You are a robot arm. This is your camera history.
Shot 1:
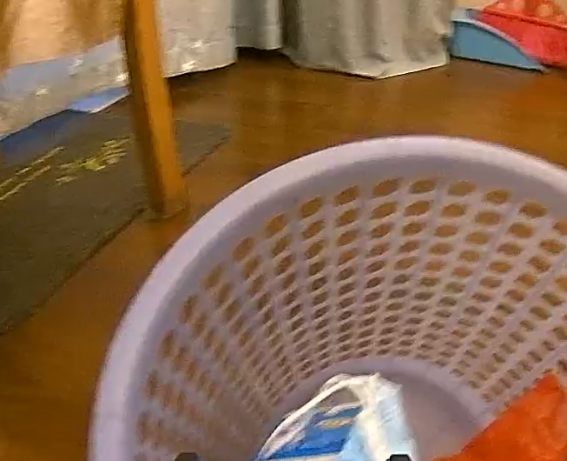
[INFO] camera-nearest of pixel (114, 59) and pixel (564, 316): pixel (564, 316)
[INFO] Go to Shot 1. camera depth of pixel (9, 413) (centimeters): 50.1
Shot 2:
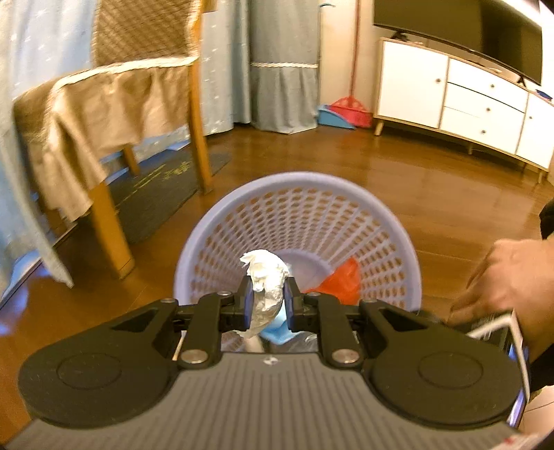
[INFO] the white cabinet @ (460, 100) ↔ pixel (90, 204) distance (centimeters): 162.9
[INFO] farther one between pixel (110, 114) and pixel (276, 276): pixel (110, 114)
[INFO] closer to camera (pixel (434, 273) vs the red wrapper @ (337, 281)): red wrapper @ (337, 281)
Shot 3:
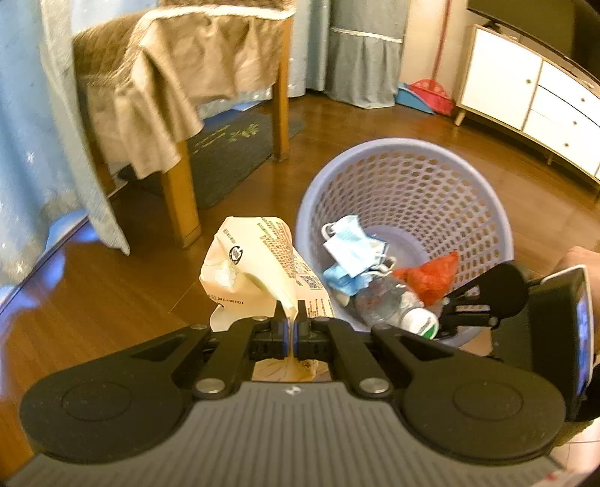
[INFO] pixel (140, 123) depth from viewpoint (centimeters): 30.4
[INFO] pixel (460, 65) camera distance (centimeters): 113.0
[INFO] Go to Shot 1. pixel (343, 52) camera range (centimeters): 133.8
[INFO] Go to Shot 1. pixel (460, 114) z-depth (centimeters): 113.6
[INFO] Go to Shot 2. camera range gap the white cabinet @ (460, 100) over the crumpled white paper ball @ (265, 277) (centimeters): 86.1
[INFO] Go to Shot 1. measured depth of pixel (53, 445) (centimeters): 47.3
